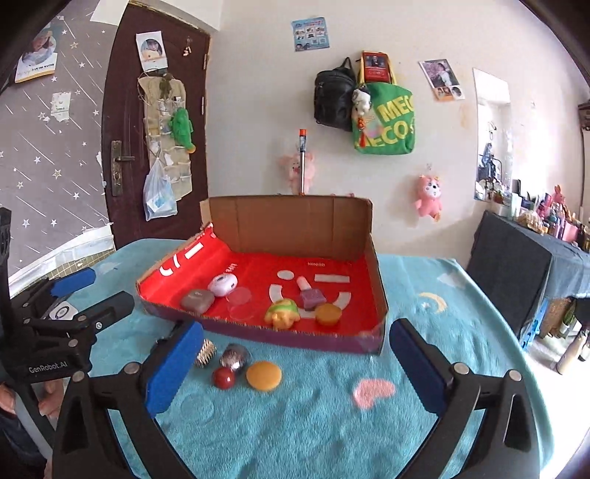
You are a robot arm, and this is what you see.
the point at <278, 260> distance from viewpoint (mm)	480
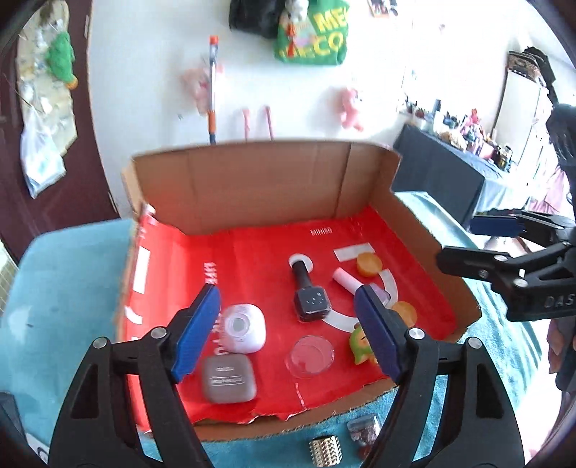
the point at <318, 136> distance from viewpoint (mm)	1151
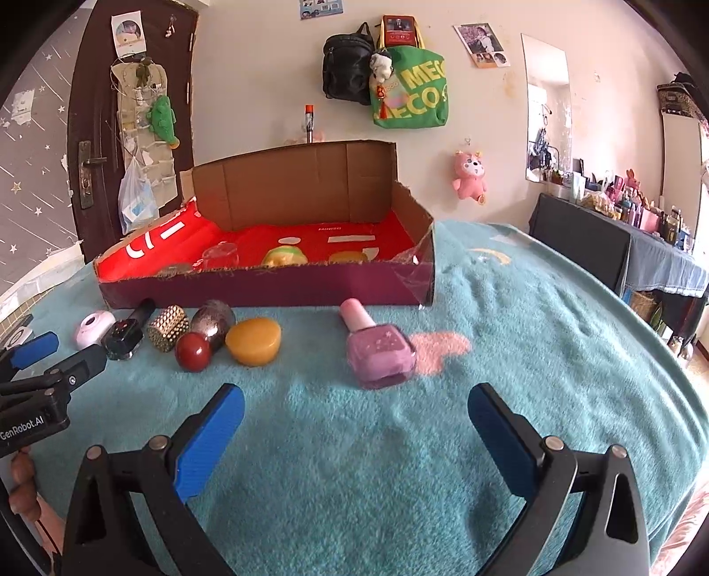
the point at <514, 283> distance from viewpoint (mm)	250
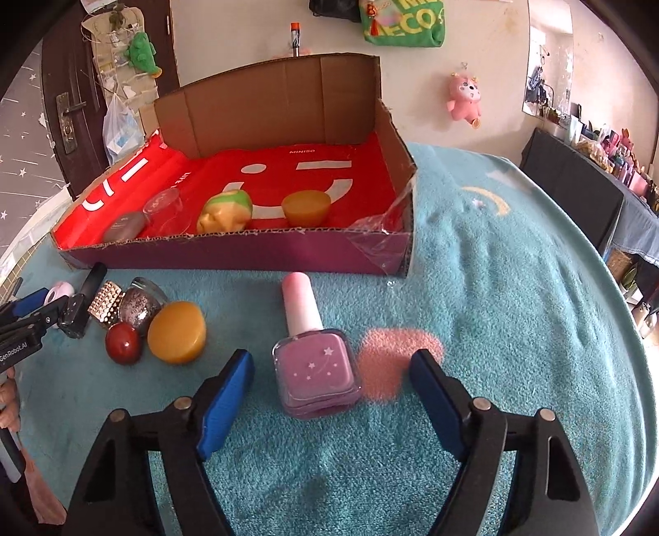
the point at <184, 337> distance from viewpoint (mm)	114
